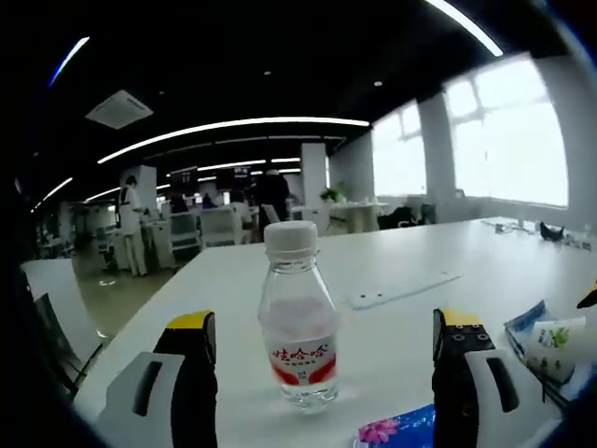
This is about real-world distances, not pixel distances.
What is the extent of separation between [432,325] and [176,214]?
289.8 cm

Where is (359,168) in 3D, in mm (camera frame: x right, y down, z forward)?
(1080, -1621, 5046)

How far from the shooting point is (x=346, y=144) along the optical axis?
5.652 metres

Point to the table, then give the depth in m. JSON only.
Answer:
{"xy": [392, 280], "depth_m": 0.418}

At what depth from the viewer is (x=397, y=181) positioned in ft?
11.941

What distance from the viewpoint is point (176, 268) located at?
7.954 ft

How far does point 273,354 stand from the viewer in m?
0.107

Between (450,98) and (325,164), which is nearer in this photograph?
(450,98)

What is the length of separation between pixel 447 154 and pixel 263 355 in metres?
3.160

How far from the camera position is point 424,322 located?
25.2 centimetres

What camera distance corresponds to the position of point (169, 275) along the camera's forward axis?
7.647ft

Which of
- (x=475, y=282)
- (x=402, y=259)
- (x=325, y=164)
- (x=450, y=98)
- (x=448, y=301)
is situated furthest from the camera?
(x=325, y=164)

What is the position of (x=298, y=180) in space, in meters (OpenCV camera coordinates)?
(-0.610, -1.412, 5.618)

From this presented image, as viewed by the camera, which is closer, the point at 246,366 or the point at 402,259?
the point at 246,366

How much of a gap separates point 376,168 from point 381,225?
221.5cm

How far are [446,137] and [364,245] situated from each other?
2720 millimetres

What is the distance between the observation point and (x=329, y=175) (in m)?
6.050

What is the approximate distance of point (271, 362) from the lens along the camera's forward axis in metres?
0.113
